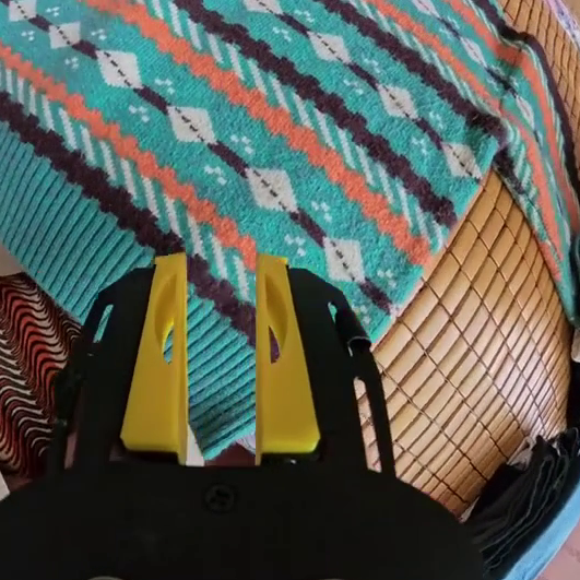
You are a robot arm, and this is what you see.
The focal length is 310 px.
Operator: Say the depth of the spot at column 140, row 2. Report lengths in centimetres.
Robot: 16.2 centimetres.
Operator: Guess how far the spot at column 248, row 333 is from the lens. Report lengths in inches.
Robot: 8.9 inches.
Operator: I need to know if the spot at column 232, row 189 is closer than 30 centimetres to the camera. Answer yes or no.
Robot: Yes.
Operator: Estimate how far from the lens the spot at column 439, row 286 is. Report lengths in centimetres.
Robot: 29.1 centimetres.
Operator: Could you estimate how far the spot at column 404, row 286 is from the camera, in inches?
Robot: 9.8 inches.
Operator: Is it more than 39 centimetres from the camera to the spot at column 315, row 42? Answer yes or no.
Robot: No.
